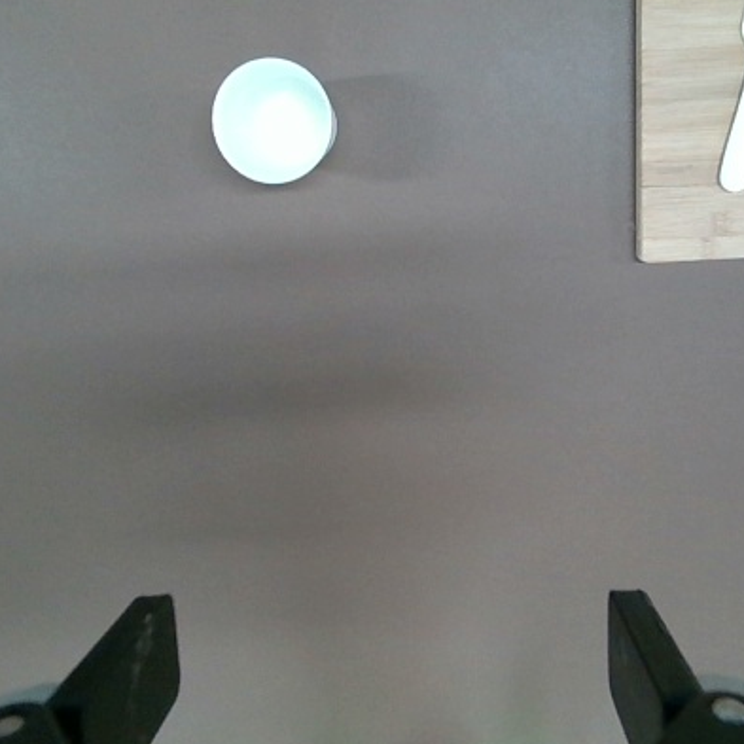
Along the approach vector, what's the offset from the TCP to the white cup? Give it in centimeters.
32.3
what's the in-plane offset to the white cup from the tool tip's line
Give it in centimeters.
left by 9.2; up by 16.5
